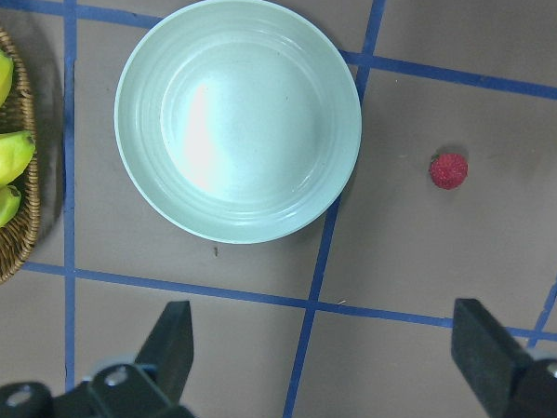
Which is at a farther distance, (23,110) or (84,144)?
(84,144)

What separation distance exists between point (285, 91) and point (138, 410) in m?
0.309

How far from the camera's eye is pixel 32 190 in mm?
359

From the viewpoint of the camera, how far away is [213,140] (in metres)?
0.375

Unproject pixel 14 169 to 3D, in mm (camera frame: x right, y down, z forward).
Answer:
(-198, -29, 331)

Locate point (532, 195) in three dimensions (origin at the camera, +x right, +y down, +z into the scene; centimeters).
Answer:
(23.5, -1.3, 39.6)

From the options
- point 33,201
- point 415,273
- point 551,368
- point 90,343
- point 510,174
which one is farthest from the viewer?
point 90,343

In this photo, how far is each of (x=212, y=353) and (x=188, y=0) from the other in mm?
340

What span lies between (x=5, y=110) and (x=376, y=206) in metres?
0.327

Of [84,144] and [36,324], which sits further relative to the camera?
[36,324]

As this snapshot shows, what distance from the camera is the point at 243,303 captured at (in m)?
0.442

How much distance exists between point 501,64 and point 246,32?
0.212 m

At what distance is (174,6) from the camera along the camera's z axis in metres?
0.344

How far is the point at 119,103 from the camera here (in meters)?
0.345

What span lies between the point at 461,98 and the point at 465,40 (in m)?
0.046

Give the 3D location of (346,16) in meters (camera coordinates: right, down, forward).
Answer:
(0.054, -0.154, 0.345)

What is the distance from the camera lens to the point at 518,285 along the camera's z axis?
1.413 feet

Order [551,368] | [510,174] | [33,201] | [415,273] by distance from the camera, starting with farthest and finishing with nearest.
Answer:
[415,273] → [510,174] → [33,201] → [551,368]

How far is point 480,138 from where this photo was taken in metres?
0.378

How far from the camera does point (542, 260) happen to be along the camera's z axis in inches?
16.55

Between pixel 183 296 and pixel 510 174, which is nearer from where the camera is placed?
pixel 510 174

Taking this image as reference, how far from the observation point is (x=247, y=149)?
378mm

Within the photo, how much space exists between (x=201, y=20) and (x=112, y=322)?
0.307 m
